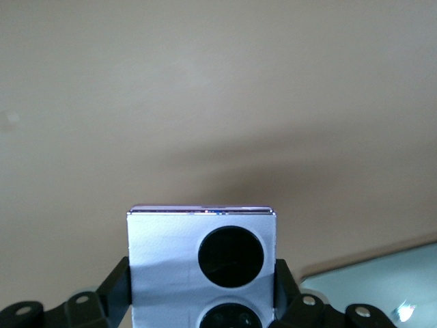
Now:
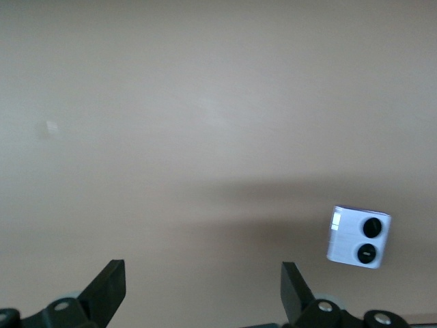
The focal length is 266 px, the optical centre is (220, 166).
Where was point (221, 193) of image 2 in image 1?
[218, 156]
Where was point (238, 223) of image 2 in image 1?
[240, 183]
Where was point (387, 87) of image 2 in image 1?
[372, 18]
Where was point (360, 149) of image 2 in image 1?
[351, 88]
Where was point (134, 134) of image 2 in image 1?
[112, 108]
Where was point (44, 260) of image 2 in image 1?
[42, 258]
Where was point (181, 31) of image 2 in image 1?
out of view
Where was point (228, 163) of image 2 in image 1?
[220, 123]
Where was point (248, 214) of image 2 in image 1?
[248, 173]
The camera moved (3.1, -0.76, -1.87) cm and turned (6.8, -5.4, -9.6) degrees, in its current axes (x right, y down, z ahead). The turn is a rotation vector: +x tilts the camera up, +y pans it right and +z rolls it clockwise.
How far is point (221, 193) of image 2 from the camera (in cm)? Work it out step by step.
In image 1: (218, 156)
Lens distortion: small
With the camera's turn undone = (218, 156) rotated by (-6.8, 5.4, 9.6) degrees = (242, 189)
Shift in x = 242 − 221 = 21 px
Pixels from centre = 242 − 220 = 22 px
Depth = (focal length × move right − pixels from centre × move ahead) / shift = (266 × 3.1 − 22 × (-1.87)) / 21 = (824.6 − (-41.14)) / 21 = 865.74 / 21 = 41.2 cm
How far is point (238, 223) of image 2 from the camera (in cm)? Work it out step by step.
In image 1: (240, 183)
Lens distortion: small
With the camera's turn undone = (240, 183) rotated by (-6.8, 5.4, 9.6) degrees = (260, 221)
Shift in x = 260 − 238 = 22 px
Pixels from centre = 260 − 220 = 40 px
Depth = (focal length × move right − pixels from centre × move ahead) / shift = (266 × 3.1 − 40 × (-1.87)) / 22 = (824.6 − (-74.8)) / 22 = 899.4 / 22 = 40.9 cm
